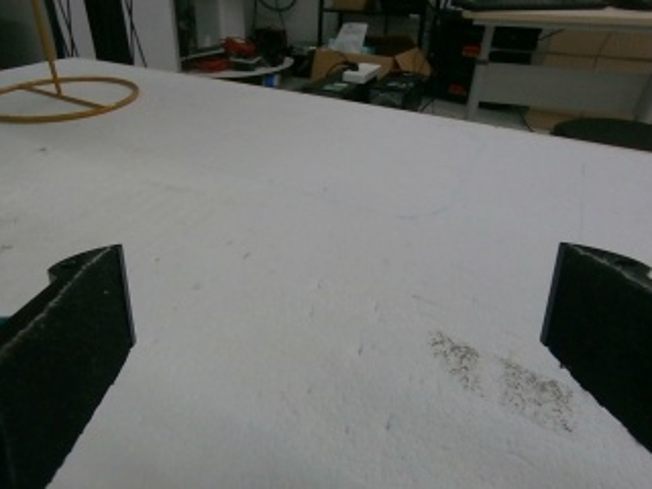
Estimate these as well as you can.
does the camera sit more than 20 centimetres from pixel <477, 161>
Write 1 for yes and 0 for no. 1
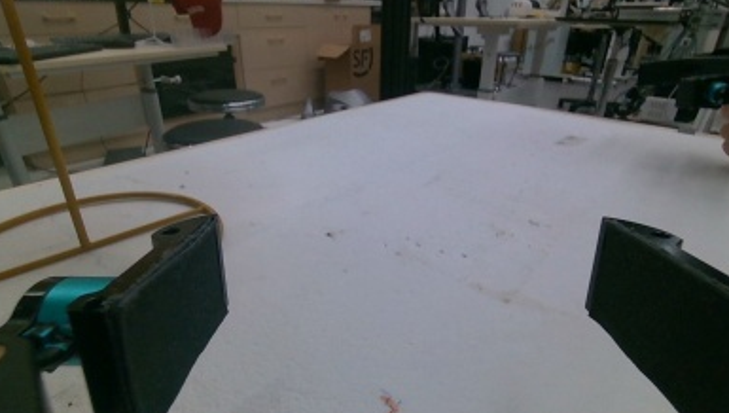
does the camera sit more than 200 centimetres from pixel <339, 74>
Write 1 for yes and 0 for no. 1
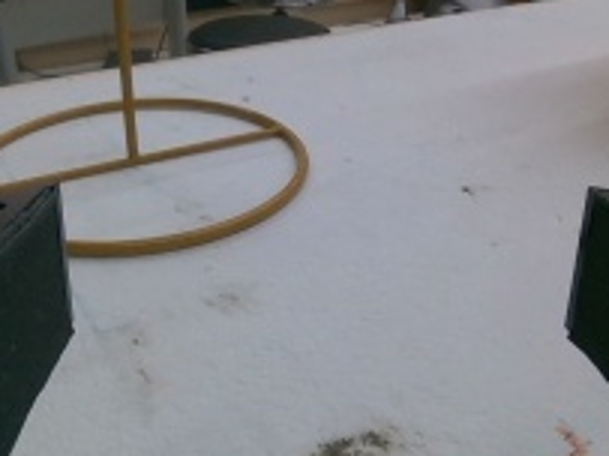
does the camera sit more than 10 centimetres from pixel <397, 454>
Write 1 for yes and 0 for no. 1
